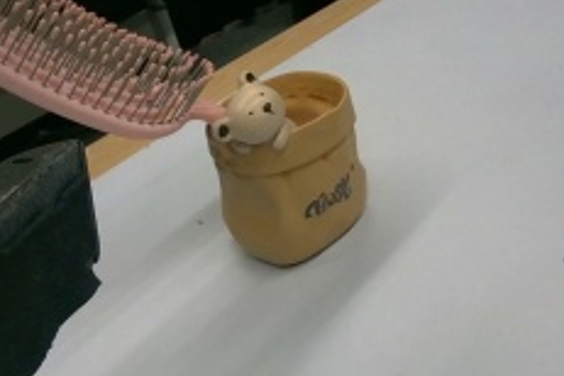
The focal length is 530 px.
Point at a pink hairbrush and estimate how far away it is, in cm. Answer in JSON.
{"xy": [42, 42], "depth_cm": 19.4}
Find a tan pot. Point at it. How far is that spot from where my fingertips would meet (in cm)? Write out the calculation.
Where the fingertips would meet: pixel (342, 197), depth ≈ 11.2 cm
Tan pot: pixel (296, 186), depth ≈ 26.1 cm
Ahead = object depth − fingertip depth = 26.1 − 11.2 = 14.9 cm
Right of the fingertips ≈ -0.9 cm
Down from the fingertips ≈ -0.3 cm
Total distance = √(ahead² + right² + down²) = √(14.9² + (-0.9)² + (-0.3)²) = 14.9 cm
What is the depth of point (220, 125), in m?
0.233
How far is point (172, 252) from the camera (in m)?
0.321
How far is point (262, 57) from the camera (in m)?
0.585
